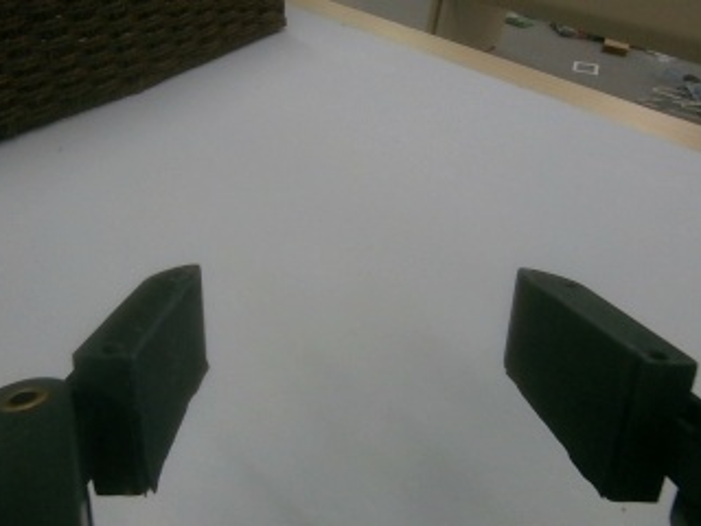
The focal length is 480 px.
I need to know: is the spot at pixel (268, 259) over 13 centimetres from the camera?

yes

Which has more distance from the camera: the spot at pixel (423, 123) or the spot at pixel (18, 250)? Tell me briefly.

Looks like the spot at pixel (423, 123).

Not the pixel distance, the real one: how far is the spot at pixel (423, 123) from the spot at pixel (445, 163)? Tell me briefly.

approx 5.3 centimetres

